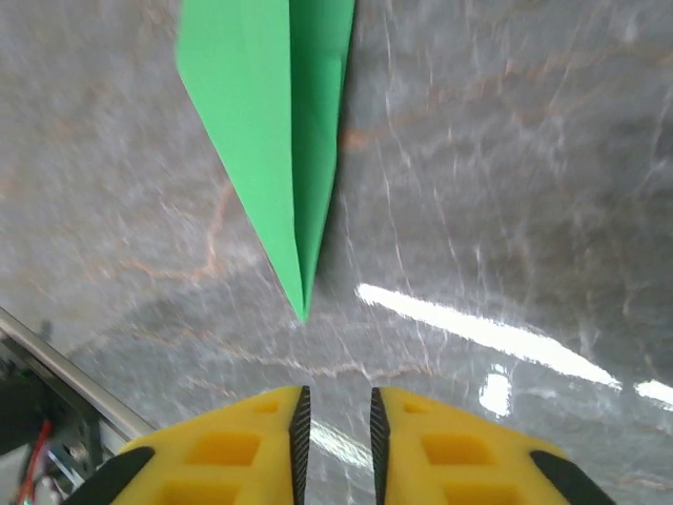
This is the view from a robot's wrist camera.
The approach-axis offset between the TCP and the creased green paper plane at 256,88 is ten centimetres.
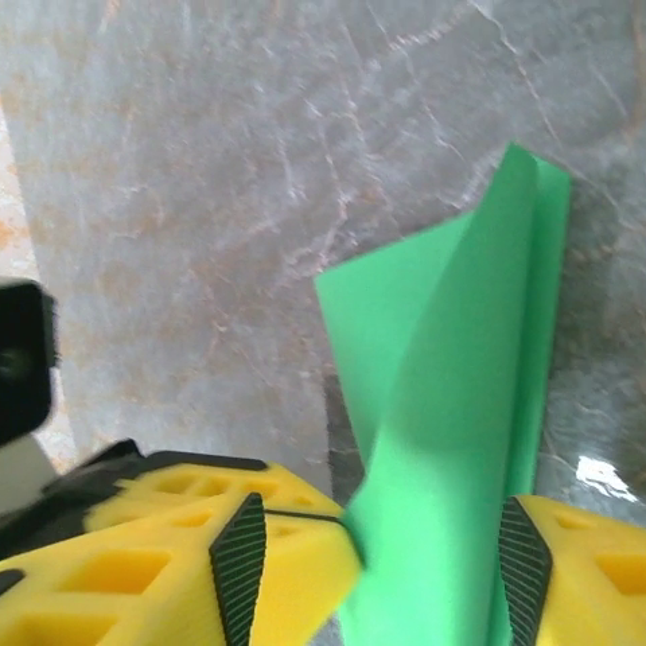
The approach-axis offset between the TCP and the creased green paper plane at 439,319 is two centimetres.
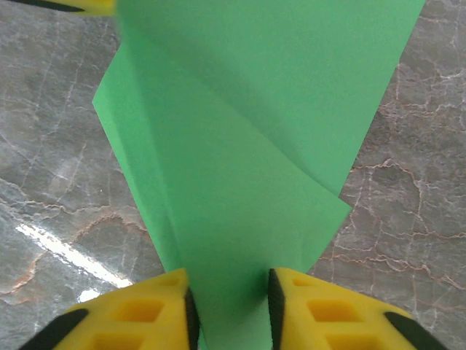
The approach-axis offset between the TCP and the creased green paper plane at 237,105 is three centimetres.
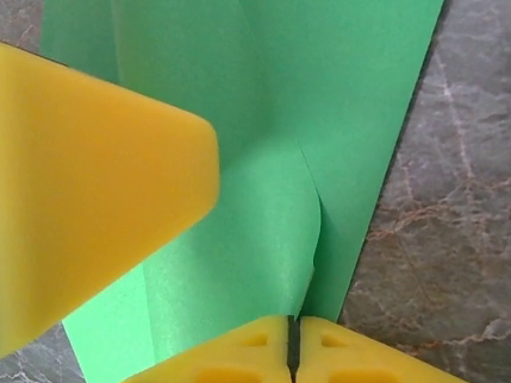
The approach-axis offset between the TCP and the green paper sheet at 268,7 is two centimetres.
